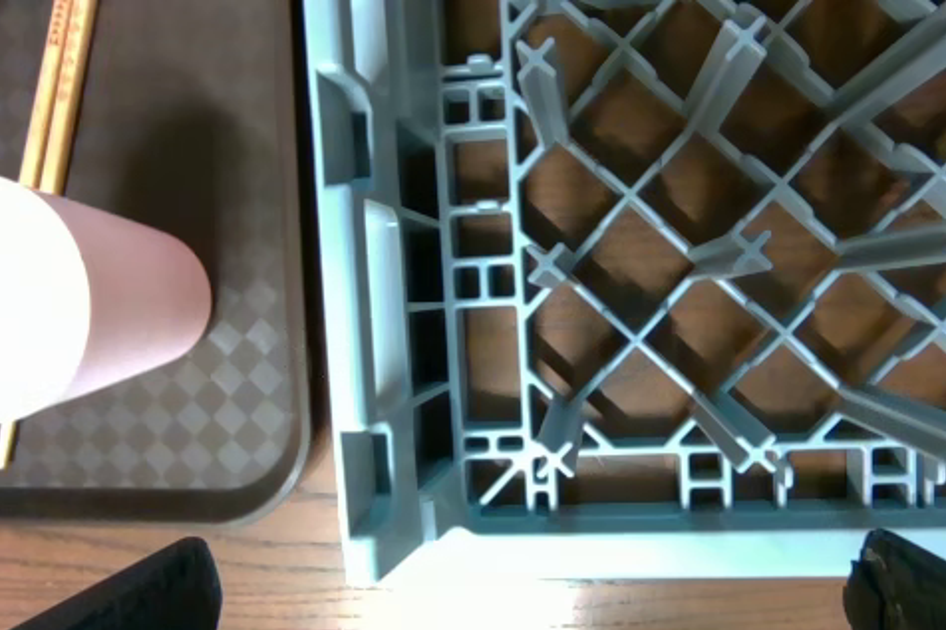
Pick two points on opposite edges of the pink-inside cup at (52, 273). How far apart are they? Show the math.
Physical size ≈ 6.5 cm
Endpoints: (52, 195), (52, 406)
Size in the image = 406 − 195 = 211 px
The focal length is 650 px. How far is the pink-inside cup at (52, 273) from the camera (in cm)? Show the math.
Distance = focal length × physical size / size in the image = 650 × 6.5 / 211 = 20.0 cm
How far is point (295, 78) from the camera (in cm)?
26.4
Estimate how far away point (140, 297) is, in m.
0.22
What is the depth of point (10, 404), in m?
0.20
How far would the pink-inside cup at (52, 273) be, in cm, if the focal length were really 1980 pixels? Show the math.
Distance = focal length × physical size / size in the image = 1980 × 6.5 / 211 = 61.0 cm
